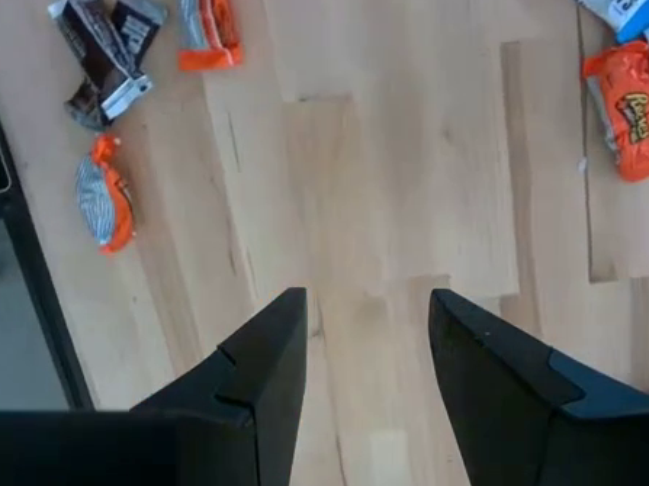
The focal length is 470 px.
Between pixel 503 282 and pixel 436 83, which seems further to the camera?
pixel 503 282

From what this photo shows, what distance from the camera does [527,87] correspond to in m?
0.270

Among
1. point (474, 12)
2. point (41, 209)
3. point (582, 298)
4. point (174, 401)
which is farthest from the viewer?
point (41, 209)

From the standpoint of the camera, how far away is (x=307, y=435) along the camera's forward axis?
0.350 m

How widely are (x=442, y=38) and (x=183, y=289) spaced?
23.1 cm

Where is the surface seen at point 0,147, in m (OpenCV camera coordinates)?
(-0.206, -0.061, 0.303)

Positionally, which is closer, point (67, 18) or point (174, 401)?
point (174, 401)

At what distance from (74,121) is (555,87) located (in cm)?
29.6

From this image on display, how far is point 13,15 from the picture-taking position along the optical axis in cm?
29.0

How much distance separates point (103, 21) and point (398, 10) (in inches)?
6.65

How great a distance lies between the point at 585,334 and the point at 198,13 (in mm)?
310

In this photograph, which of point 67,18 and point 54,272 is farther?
point 54,272

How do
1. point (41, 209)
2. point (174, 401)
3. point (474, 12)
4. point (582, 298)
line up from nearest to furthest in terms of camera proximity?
point (174, 401), point (474, 12), point (582, 298), point (41, 209)

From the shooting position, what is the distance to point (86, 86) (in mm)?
285

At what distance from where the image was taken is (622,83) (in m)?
0.249

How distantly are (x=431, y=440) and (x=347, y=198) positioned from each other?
18.6 cm

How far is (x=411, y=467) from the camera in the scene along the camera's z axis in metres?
0.348

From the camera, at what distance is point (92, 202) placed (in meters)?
0.299

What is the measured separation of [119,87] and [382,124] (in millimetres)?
154

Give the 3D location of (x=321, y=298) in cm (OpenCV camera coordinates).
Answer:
(-0.2, 3.7, 31.9)

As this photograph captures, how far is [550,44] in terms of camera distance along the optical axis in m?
0.262

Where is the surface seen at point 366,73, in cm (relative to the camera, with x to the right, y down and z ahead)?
(2.5, -10.1, 27.8)

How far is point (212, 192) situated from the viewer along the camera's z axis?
0.308 m
